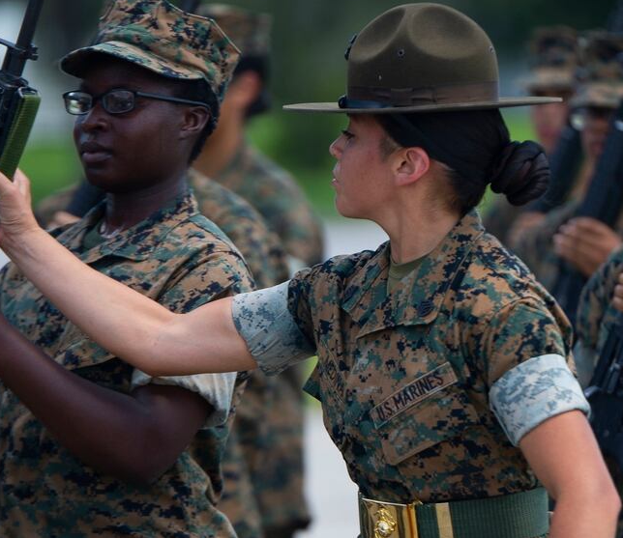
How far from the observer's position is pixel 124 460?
7.16 metres

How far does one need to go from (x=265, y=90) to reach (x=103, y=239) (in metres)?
5.58

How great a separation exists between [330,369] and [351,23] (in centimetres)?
5605

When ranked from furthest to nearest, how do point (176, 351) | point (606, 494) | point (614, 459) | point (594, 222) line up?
1. point (594, 222)
2. point (614, 459)
3. point (176, 351)
4. point (606, 494)

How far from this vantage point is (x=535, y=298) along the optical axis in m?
6.61

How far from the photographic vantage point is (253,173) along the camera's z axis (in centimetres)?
1300

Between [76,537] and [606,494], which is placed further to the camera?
[76,537]

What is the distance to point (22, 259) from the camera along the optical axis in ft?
23.5

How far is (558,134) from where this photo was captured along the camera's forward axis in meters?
14.1

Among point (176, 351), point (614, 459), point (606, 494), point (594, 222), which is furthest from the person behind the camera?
point (594, 222)

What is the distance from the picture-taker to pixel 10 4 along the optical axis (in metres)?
64.6

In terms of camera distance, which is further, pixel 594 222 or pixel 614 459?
pixel 594 222

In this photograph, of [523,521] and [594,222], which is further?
[594,222]

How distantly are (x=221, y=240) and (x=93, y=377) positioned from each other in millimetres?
512

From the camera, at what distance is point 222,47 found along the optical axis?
26.7ft

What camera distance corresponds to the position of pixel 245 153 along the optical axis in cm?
1299

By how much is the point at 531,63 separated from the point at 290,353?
8.67 meters

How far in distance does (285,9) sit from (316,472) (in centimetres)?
3840

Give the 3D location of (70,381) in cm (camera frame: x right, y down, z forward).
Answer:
(-46, 22, 712)

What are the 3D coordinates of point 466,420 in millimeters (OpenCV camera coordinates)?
(277, 271, 6594)

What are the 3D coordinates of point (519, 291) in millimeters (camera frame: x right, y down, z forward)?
(372, 40, 6631)

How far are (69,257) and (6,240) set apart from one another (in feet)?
0.56

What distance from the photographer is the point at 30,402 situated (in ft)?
23.2
